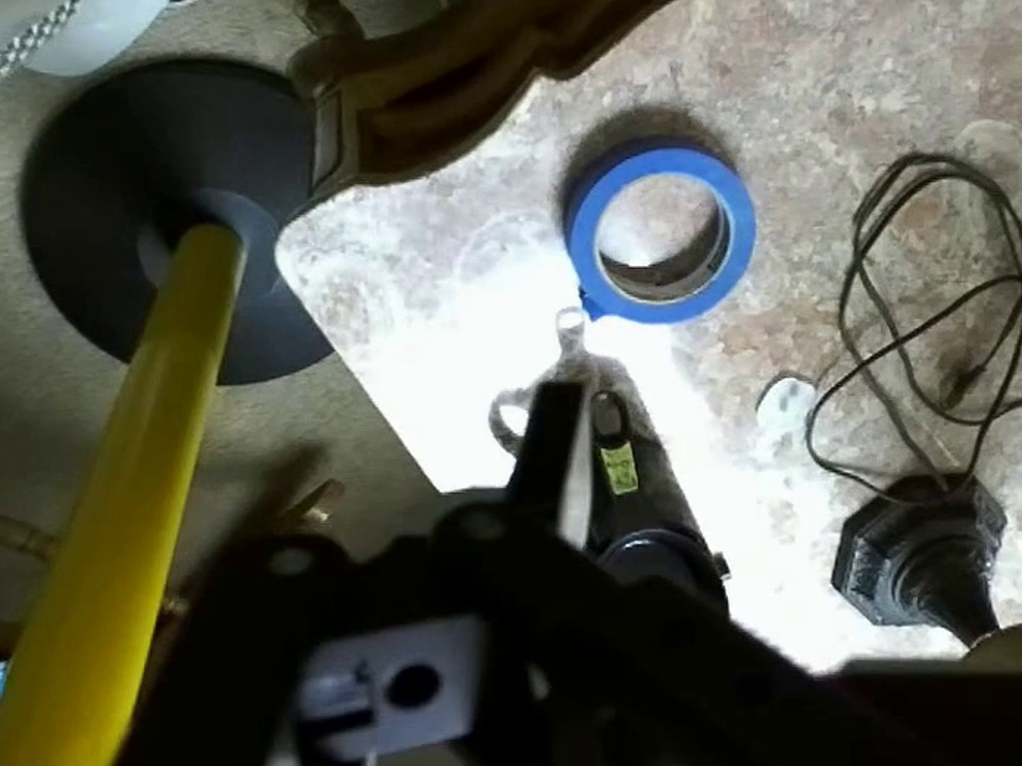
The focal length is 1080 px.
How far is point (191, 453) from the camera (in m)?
0.79
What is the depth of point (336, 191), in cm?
60.4
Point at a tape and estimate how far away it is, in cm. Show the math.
Pixel: (665, 291)
Edge pixels: (565, 230), (755, 230)
Size in the image = 755 - 565 = 190 px
True size ≈ 10.8 cm
Depth = focal length × true size / size in the image = 1080 × 10.8 / 190 = 61.4 cm
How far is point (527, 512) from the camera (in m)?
0.12
